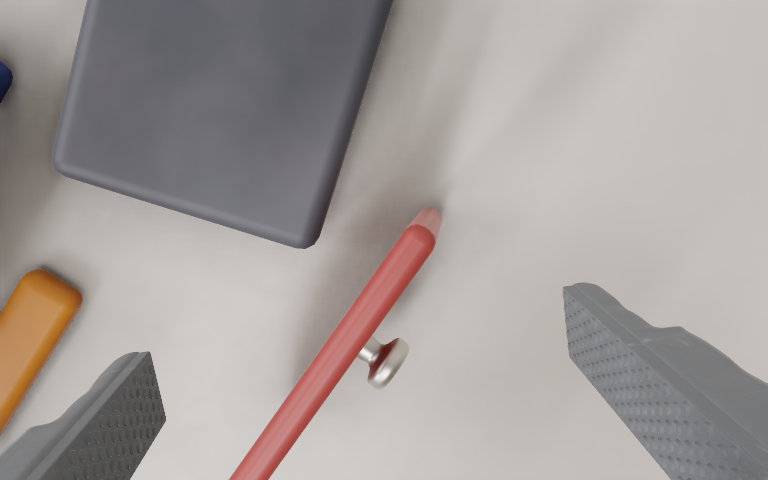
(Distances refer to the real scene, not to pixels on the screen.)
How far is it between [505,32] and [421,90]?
0.06 metres

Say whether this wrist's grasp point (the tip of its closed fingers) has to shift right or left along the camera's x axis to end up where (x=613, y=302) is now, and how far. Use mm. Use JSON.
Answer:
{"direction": "right", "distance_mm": 71}

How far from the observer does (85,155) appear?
32.0 cm

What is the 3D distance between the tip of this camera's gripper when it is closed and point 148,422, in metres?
0.07

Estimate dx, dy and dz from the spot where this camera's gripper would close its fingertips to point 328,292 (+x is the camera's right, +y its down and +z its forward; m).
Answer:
(-0.026, -0.005, 0.180)

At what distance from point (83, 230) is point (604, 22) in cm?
31.4

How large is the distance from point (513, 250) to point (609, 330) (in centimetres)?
22.0

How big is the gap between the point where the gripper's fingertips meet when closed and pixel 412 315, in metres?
0.19

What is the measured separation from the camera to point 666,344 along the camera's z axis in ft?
0.48

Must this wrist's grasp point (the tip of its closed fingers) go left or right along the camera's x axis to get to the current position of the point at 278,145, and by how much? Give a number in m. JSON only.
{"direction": "left", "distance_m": 0.045}

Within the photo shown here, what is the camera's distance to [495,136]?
369mm

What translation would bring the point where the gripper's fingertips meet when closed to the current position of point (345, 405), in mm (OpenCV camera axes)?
(-17, 66, 195)

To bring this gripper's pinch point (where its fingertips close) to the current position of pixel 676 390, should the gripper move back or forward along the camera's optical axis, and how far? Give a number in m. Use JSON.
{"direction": "back", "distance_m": 0.076}

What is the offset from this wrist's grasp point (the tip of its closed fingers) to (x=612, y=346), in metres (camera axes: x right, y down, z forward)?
(0.064, -0.009, -0.043)

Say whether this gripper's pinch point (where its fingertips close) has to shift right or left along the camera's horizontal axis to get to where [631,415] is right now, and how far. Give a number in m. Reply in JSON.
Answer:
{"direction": "right", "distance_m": 0.067}

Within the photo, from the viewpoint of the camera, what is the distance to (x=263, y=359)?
392mm

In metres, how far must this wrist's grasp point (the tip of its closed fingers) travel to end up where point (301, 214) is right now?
0.14

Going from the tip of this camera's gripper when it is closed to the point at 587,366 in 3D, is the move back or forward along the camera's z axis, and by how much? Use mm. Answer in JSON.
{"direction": "back", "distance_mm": 19}

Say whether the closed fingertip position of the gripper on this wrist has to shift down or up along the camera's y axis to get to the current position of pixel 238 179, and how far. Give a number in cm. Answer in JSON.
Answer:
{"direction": "up", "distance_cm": 6.6}

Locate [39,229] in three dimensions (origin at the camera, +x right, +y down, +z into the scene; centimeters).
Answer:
(-19.6, -0.6, 37.1)
